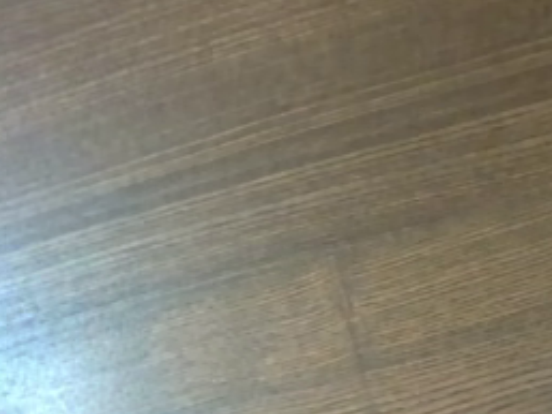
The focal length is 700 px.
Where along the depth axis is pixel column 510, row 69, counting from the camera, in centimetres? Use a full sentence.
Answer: Pixel column 510, row 69 has a depth from the camera of 31.1cm.
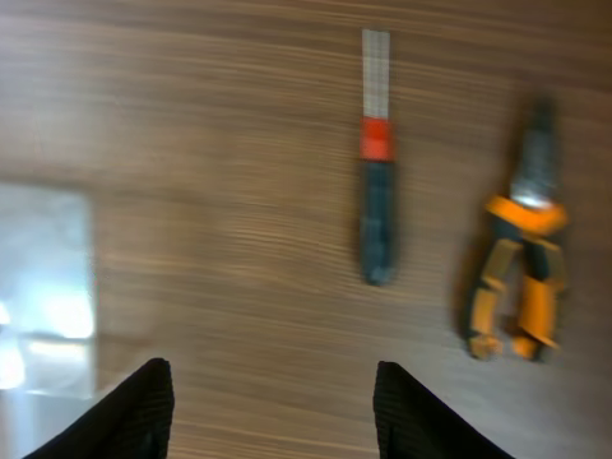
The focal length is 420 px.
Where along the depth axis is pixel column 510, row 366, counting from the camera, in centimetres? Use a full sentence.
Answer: Pixel column 510, row 366 has a depth from the camera of 29.1cm.
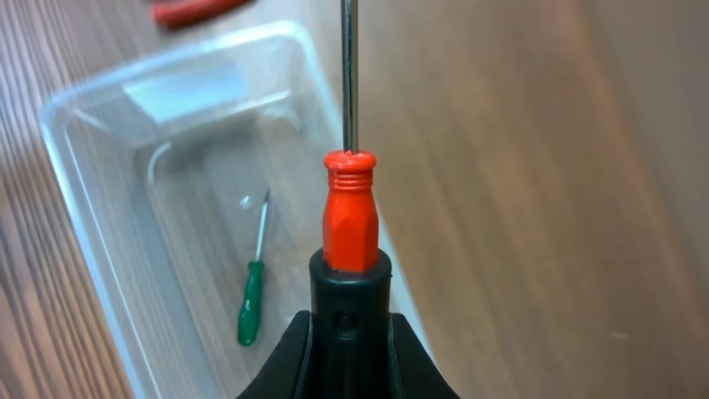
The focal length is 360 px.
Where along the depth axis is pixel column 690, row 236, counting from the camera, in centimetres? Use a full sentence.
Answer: Pixel column 690, row 236 has a depth from the camera of 38.6cm.
